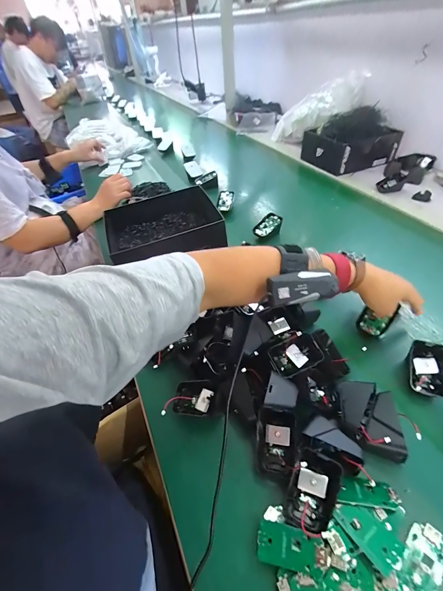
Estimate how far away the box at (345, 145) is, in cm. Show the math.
Endpoints: (301, 159), (402, 131)
Physical size ≈ 33.5 cm
Size in pixels = √((402 − 301)² + (159 − 131)²) = 105 px
Focal length ≈ 270 px
Distance from the camera = focal length × physical size / size in pixels = 270 × 33.5 / 105 = 86.1 cm
